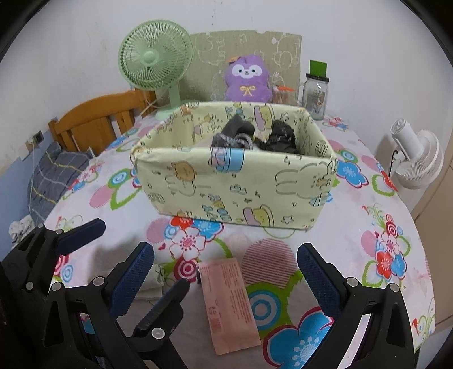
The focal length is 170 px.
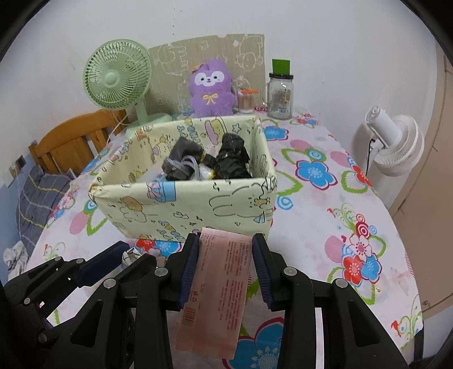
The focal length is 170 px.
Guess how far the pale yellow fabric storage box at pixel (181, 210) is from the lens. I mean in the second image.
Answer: 0.156 m from the camera.
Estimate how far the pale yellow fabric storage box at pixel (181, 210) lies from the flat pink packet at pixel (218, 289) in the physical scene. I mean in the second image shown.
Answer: Close to 0.081 m.
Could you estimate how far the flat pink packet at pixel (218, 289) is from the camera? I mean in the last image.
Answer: Approximately 0.100 m.
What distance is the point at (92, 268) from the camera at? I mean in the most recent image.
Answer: Maybe 0.094 m.
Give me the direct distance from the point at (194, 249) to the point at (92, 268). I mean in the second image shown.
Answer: That's roughly 0.084 m.
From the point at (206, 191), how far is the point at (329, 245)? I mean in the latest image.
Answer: Looks like 0.167 m.
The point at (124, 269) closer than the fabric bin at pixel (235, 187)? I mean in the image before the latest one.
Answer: yes
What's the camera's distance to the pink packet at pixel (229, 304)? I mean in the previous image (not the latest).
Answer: The camera is 0.130 m from the pink packet at pixel (229, 304).
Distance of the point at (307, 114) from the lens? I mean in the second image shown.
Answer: Approximately 0.510 m.
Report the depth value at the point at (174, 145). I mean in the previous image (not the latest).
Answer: 0.227 m from the camera.
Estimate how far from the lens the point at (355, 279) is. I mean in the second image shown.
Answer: I'd estimate 0.146 m.
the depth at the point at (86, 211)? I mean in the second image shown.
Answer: About 0.265 m.
